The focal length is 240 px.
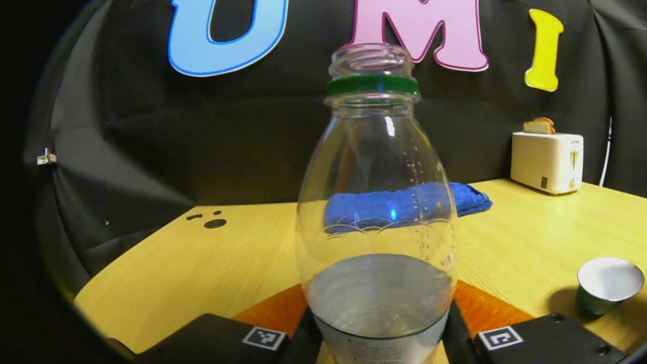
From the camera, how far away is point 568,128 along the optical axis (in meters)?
0.439

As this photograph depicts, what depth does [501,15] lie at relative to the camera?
32.7 cm

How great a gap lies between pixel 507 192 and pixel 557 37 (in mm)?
582

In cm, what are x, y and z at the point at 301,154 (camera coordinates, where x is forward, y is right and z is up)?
(49.8, -4.7, 6.3)

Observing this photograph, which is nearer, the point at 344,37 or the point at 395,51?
the point at 395,51

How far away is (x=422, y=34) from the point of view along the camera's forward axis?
0.372 m

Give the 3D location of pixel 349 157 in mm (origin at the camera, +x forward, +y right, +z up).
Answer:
(80, 9, 9)

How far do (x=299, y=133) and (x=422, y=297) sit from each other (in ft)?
1.439

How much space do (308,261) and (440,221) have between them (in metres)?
0.053

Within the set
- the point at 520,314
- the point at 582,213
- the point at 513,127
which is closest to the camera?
the point at 520,314

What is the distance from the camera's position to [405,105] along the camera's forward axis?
3.10 inches

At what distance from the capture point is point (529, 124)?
1.424ft

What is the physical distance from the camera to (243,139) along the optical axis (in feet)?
1.578

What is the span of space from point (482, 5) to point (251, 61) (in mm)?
552

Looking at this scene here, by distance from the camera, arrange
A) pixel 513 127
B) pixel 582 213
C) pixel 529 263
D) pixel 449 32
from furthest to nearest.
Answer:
pixel 513 127 → pixel 449 32 → pixel 582 213 → pixel 529 263

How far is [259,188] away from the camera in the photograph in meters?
0.539

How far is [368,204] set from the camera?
7.6 centimetres

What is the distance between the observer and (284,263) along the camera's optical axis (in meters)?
0.313

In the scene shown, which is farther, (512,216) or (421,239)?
(512,216)

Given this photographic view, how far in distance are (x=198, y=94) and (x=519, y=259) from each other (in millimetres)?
651

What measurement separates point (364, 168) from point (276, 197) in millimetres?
492

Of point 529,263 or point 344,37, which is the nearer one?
point 529,263

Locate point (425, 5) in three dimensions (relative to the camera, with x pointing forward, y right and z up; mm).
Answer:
(340, 184, 424)
